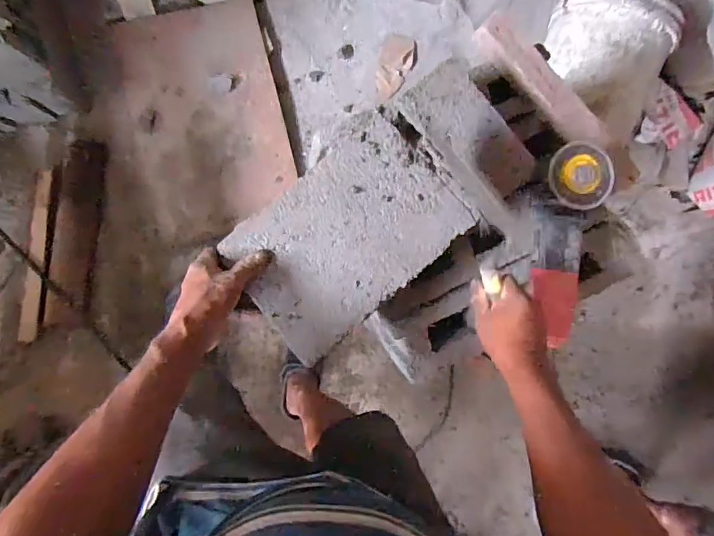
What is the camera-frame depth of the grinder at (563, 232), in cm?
66.9
